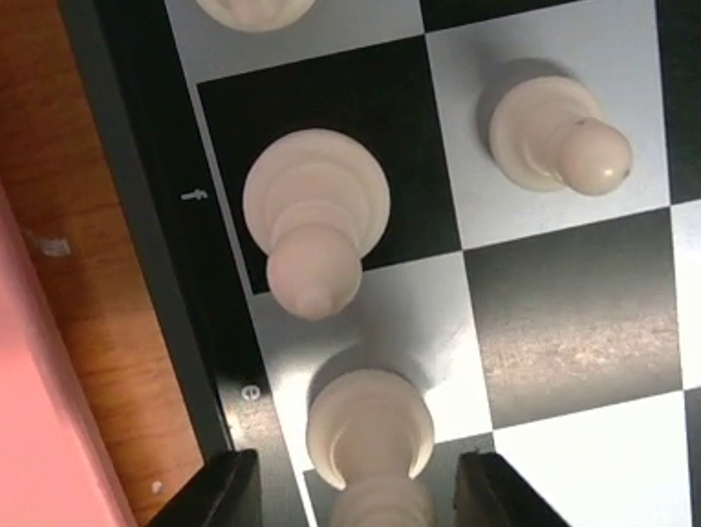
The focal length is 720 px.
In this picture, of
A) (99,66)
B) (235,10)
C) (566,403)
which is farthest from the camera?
(566,403)

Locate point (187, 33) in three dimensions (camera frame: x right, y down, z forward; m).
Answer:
(-0.022, -0.030, 0.094)

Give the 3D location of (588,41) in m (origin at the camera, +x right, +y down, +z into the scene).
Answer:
(0.033, -0.030, 0.096)

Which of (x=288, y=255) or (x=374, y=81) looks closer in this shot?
(x=288, y=255)

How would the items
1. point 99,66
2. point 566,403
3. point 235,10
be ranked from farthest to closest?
point 566,403
point 99,66
point 235,10

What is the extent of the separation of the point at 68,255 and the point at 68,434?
0.096 feet

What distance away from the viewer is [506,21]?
9.5 cm

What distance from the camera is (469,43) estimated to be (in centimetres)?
9.6

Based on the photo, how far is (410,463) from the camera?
10.2cm

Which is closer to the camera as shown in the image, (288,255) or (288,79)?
(288,255)

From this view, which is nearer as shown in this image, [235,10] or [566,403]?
[235,10]

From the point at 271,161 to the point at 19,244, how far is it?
0.044m

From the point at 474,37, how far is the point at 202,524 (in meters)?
0.069

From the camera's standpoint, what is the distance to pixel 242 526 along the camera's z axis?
86 millimetres

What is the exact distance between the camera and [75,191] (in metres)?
0.117

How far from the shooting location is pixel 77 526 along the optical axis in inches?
5.31

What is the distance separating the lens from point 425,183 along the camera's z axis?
10.2 cm

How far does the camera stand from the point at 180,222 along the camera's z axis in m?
0.102

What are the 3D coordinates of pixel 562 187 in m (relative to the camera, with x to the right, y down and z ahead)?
(0.029, -0.010, 0.098)

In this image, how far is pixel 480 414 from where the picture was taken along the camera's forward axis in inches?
4.53

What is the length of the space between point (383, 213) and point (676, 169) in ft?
0.144

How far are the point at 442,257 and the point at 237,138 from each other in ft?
0.112

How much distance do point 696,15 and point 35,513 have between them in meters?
0.138
